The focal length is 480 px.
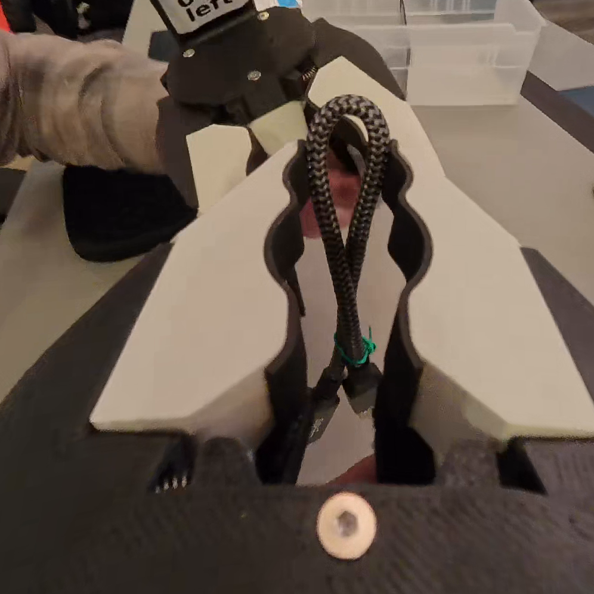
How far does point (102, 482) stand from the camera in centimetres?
6.5

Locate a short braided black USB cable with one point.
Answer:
(347, 249)

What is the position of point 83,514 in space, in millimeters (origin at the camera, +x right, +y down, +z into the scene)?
(-23, 23, 63)

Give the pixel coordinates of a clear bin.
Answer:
(428, 45)

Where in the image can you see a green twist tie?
[368, 348]

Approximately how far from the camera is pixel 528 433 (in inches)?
2.57

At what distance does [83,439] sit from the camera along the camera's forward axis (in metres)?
0.07

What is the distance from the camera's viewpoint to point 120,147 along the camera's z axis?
37.6 centimetres

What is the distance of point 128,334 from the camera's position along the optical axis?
0.08 meters

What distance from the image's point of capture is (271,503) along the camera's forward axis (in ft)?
0.19

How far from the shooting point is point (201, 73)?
0.21 meters

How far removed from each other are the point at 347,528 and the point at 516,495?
19mm

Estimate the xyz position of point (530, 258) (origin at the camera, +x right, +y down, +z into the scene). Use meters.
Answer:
(0.045, -0.008, 0.088)

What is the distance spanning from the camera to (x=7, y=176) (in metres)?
0.56

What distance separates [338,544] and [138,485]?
0.95 inches
